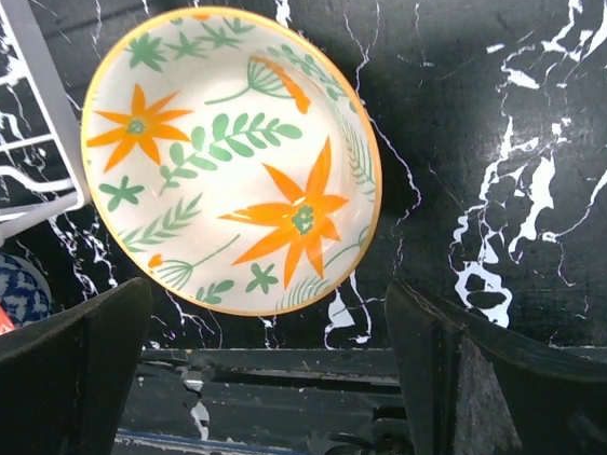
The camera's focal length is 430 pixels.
Seen from the camera, of the spot at pixel column 388, row 104 and the spot at pixel column 34, row 176 the further one is the spot at pixel column 34, row 176.
The range from the camera to the spot at pixel column 207, row 91 is 187 mm.
The estimated depth of the spot at pixel column 515, row 79 from the camera is 171 mm.
Comparing how far the spot at pixel column 275, row 445 and the spot at pixel column 230, row 113 are from the camera, the farther is the spot at pixel column 275, row 445.
From where the picture was taken, the spot at pixel column 334, row 148 is about 184 mm away.
In the real scene, the spot at pixel column 230, row 113 and the spot at pixel column 334, row 148 are separated by 51 mm, point to point.
Measured in 3D, the distance from the spot at pixel column 34, row 176 to the spot at pixel column 388, row 104 is 211 mm.
